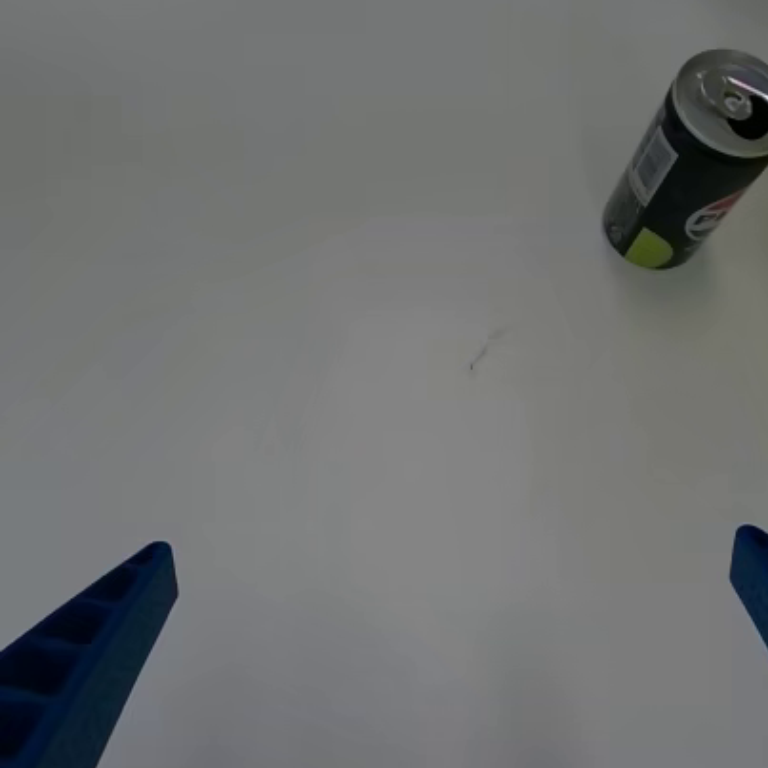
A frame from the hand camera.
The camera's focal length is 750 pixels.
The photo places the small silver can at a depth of 302 millimeters.
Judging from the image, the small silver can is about 108 millimeters long.
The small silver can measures 49 millimeters across.
